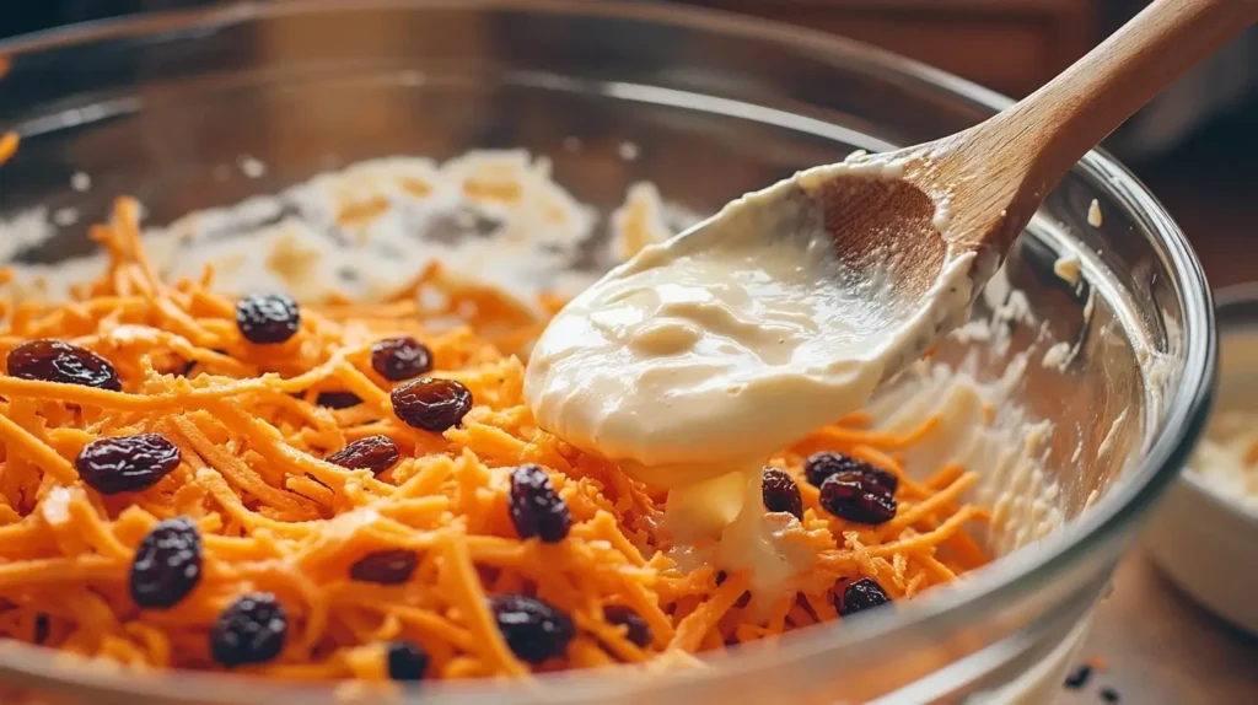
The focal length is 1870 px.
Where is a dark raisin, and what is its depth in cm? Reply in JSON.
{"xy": [62, 365], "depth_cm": 22.7}
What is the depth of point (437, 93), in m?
0.29
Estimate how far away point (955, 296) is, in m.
0.21
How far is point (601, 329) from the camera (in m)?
0.22
